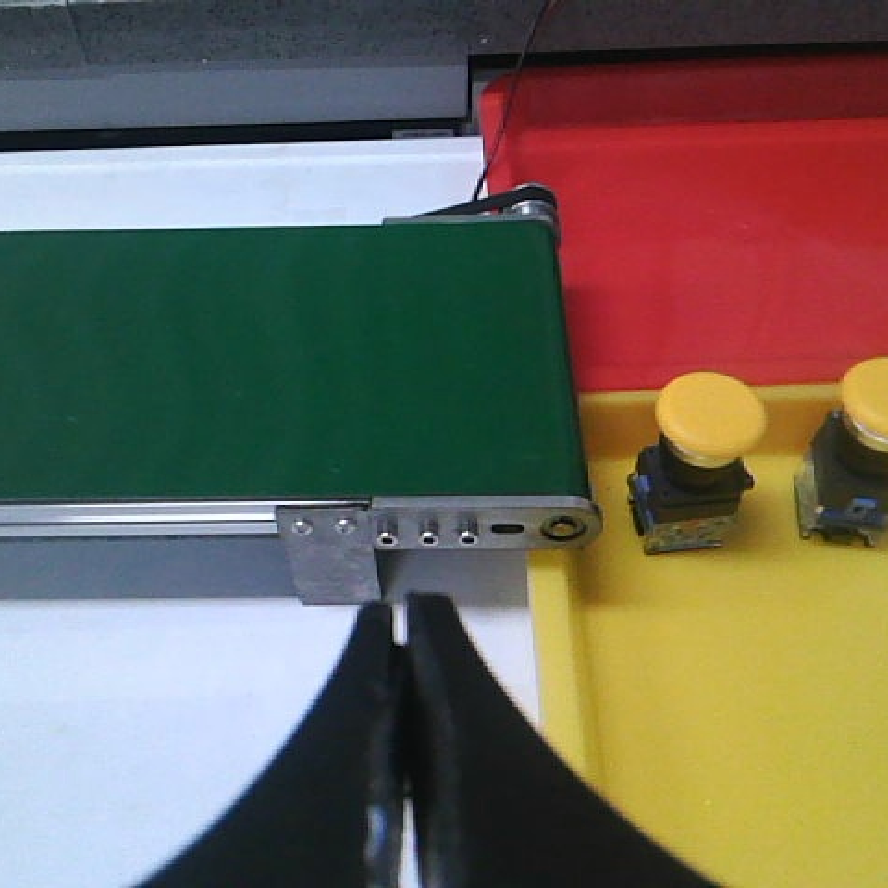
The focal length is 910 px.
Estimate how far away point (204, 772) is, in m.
0.33
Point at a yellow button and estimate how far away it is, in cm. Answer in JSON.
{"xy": [709, 415], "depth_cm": 32.2}
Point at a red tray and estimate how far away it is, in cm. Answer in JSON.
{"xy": [779, 221], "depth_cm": 49.8}
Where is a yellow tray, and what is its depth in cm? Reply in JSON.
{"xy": [776, 694], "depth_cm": 33.6}
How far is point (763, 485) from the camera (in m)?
0.40
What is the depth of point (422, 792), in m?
0.09
